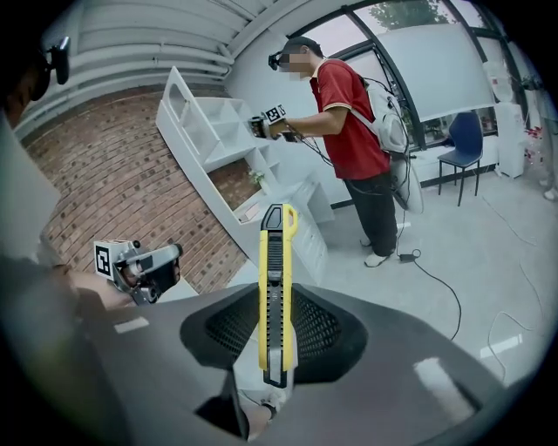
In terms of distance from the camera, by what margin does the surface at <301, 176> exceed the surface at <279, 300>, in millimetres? 1597
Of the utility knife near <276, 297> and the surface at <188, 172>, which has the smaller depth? utility knife near <276, 297>
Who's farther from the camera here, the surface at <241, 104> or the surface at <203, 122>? surface at <241, 104>
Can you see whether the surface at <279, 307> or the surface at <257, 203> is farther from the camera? surface at <257, 203>
